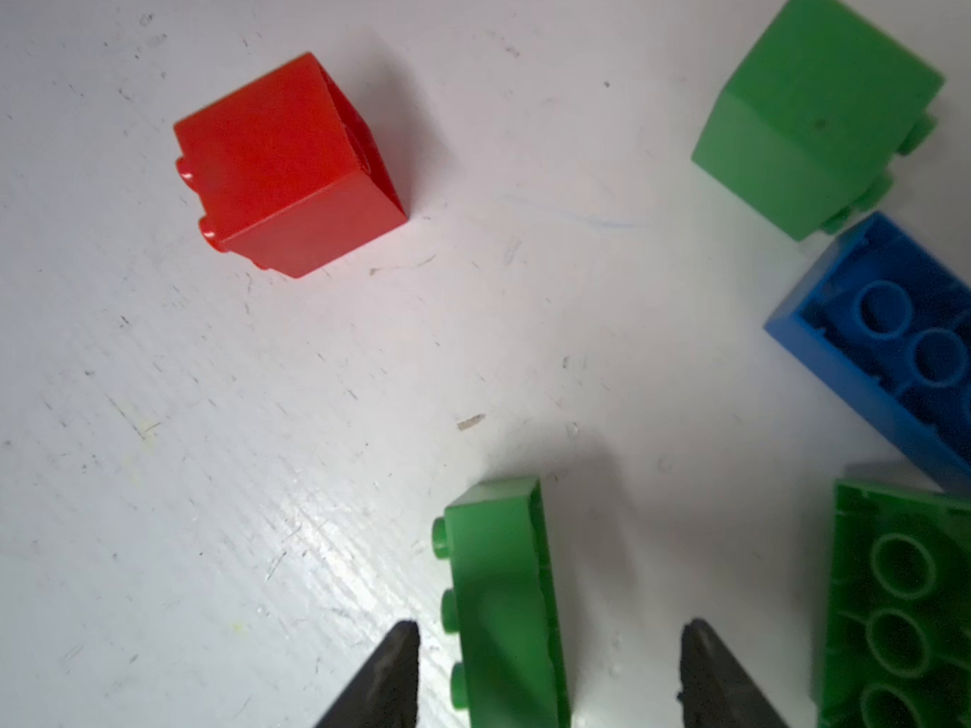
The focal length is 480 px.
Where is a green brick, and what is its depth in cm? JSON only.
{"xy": [825, 99], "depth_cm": 10.6}
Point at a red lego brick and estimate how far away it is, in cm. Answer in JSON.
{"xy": [283, 169], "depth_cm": 11.3}
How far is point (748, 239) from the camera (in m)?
0.136
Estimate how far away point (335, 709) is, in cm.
7.2
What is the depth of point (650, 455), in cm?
13.4
